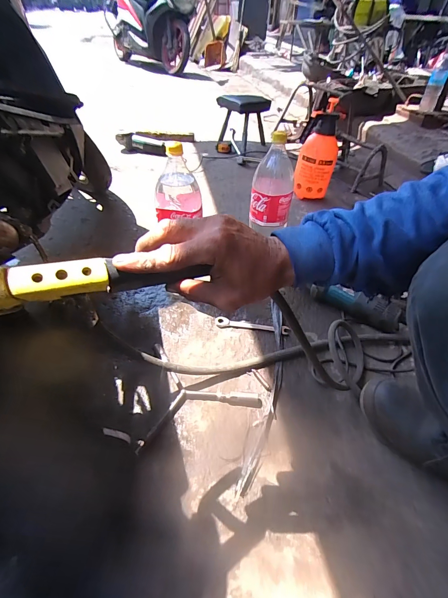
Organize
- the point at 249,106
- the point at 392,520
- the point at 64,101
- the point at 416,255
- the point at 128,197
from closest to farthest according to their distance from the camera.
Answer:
1. the point at 416,255
2. the point at 392,520
3. the point at 64,101
4. the point at 128,197
5. the point at 249,106

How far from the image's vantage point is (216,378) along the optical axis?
609mm

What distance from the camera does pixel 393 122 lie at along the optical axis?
191.2 cm

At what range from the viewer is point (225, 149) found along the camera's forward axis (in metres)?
1.559

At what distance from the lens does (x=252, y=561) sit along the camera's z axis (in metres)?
0.407

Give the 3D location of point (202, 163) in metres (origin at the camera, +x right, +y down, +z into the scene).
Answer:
(-0.099, -0.623, 1.444)

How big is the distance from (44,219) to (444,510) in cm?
75.9

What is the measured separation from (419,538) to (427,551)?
1.4cm

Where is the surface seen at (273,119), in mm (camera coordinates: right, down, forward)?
(377, -1368, 2404)

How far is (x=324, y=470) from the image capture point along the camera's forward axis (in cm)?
49.2

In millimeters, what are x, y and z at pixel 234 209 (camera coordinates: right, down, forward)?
(39, -319, 1121)

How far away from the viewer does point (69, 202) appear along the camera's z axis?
3.604 feet

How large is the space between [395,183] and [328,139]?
2.257 feet

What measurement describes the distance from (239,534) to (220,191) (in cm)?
108.2

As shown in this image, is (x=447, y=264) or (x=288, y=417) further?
(x=288, y=417)

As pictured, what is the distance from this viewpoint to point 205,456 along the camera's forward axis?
49.9cm

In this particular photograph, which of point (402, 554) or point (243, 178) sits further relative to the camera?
point (243, 178)

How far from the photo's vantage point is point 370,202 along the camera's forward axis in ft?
1.015

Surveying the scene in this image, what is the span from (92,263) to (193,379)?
1.292ft

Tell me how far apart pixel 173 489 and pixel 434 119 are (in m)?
2.249

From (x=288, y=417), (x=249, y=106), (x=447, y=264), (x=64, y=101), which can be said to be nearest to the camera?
(x=447, y=264)

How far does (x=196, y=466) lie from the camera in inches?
19.15
